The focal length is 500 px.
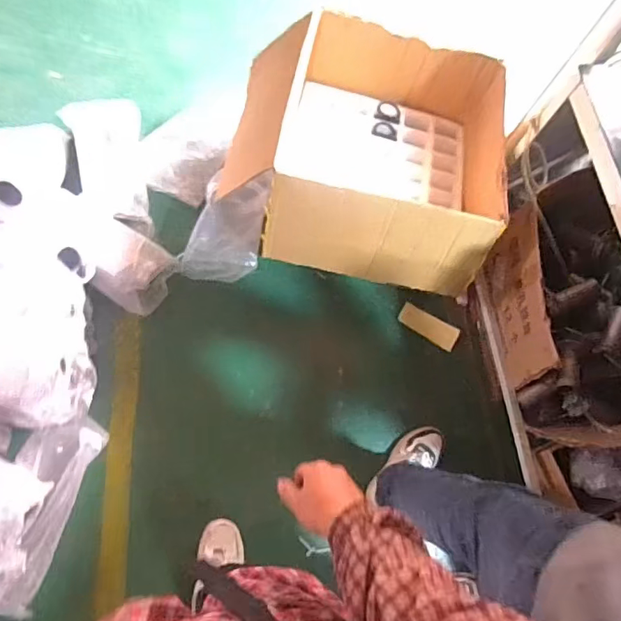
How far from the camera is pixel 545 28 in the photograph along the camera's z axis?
4.002ft

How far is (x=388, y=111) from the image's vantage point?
1579mm

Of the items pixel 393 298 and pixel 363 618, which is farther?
pixel 393 298

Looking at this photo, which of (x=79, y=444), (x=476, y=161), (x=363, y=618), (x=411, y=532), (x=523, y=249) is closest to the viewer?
(x=363, y=618)

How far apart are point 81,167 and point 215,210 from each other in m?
0.413

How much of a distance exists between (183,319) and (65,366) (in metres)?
0.325

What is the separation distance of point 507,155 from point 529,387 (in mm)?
602

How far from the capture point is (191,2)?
1.858 meters

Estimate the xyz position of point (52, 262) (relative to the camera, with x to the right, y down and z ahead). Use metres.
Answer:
(-0.643, -0.121, 1.233)

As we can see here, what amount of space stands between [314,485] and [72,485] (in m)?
0.878

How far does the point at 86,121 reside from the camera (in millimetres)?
1521

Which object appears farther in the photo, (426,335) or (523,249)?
(426,335)

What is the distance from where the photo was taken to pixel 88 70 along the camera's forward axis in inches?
66.95

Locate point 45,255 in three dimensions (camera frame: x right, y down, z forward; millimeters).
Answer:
(-668, -140, 1248)

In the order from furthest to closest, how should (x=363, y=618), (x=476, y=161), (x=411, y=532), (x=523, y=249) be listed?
(x=476, y=161), (x=523, y=249), (x=411, y=532), (x=363, y=618)

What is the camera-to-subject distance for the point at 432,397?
5.027 ft

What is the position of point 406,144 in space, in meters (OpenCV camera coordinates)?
(0.296, -0.512, 1.550)

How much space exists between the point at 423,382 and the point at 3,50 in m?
1.781

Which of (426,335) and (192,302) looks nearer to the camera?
(192,302)

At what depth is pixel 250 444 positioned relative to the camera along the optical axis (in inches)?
54.93

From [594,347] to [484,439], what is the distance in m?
0.397

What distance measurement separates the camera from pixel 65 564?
1.167 meters

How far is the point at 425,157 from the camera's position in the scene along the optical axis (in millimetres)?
1544
